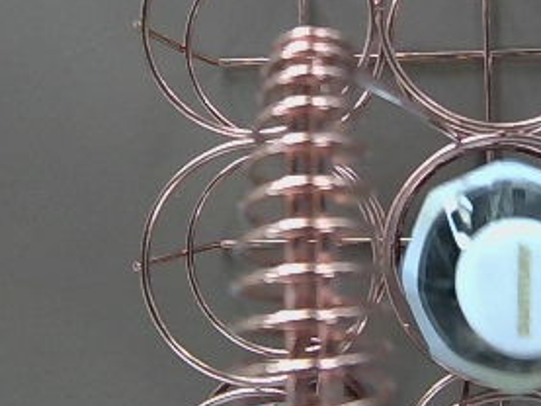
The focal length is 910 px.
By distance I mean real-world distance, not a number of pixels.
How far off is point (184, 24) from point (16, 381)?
7.48 inches

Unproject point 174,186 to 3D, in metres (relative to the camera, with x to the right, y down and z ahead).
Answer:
(-0.046, -0.008, 0.442)

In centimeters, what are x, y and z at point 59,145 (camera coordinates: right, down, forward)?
(-10.3, -2.9, 45.1)

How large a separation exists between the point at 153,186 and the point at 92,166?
3.2cm

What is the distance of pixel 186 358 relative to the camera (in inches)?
17.24

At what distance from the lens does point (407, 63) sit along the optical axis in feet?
1.39

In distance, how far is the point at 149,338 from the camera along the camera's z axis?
1.460 ft

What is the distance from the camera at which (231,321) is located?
17.27 inches

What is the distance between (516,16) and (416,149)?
0.08 meters

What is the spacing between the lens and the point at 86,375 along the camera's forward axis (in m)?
0.45

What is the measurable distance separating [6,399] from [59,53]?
169 mm

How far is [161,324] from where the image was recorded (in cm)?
44.1

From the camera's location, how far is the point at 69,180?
451mm

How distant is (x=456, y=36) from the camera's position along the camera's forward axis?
418 mm

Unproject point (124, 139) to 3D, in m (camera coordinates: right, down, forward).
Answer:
(-0.071, -0.031, 0.446)

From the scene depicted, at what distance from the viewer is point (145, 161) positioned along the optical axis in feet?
1.46

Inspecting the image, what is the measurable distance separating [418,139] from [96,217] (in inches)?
6.28

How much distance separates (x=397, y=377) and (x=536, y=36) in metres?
0.17
